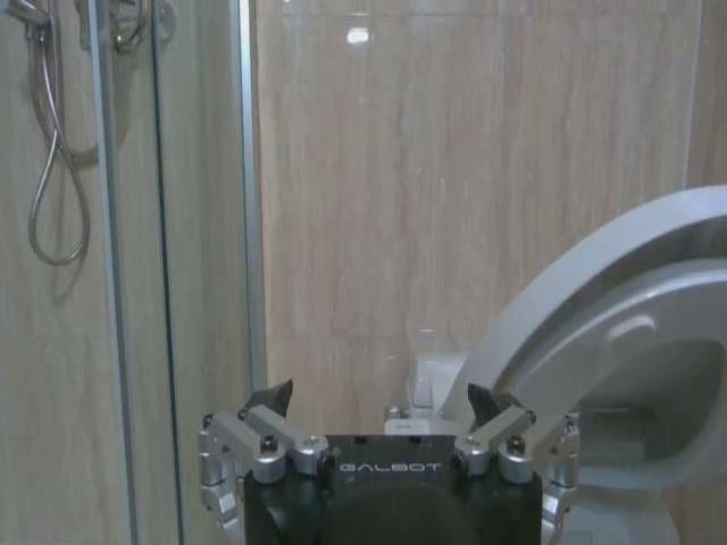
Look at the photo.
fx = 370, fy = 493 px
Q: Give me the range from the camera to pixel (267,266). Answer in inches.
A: about 37.9 in
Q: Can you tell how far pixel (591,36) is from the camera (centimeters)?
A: about 89.0 cm
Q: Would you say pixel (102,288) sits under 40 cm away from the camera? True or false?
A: false
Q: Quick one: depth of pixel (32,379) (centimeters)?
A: about 97.5 cm
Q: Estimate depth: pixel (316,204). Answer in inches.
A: about 37.3 in
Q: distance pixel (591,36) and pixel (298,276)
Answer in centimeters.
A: about 85.4 cm
